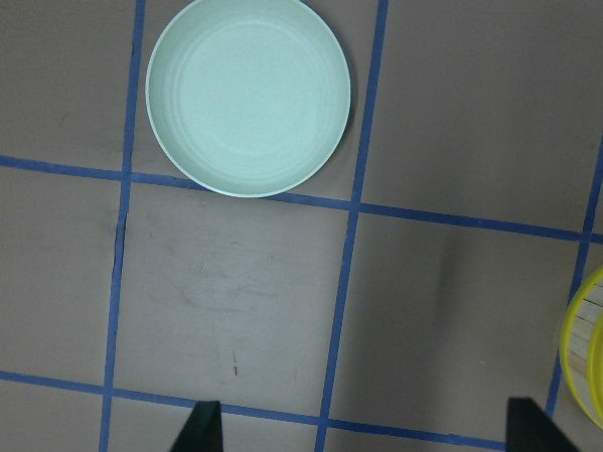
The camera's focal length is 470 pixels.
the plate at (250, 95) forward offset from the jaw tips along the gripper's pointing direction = 33 centimeters.
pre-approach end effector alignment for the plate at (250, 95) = 9 centimeters to the left, 17 centimeters up.
